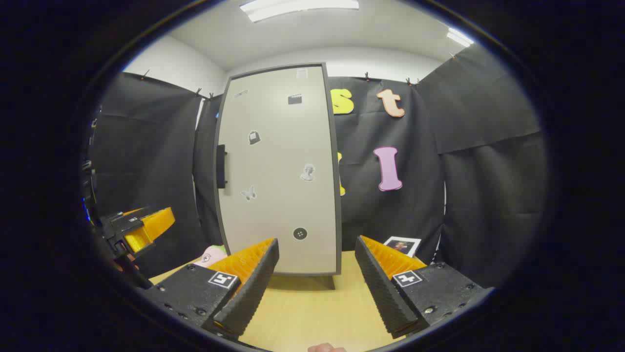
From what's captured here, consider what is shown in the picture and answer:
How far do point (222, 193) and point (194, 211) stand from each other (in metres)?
0.845

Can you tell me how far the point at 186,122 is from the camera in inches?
34.69

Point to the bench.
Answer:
(312, 313)

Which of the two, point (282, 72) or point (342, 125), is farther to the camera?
point (342, 125)

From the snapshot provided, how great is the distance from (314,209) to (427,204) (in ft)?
2.387

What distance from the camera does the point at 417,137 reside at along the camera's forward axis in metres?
0.743

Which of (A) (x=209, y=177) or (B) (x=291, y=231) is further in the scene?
(A) (x=209, y=177)

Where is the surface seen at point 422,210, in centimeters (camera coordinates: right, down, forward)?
(65.2, 21.2, 75.0)

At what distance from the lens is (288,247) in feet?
1.469

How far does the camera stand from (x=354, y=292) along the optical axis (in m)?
0.412

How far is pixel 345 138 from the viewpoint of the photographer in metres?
1.005

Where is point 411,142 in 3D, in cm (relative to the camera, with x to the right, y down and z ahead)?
(60.0, -25.8, 79.7)

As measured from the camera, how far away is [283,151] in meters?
0.445

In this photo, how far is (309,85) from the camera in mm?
445

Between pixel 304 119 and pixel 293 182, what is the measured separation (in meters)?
0.218

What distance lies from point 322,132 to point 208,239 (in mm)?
1316

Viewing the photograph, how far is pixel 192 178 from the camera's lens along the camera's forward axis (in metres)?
0.993
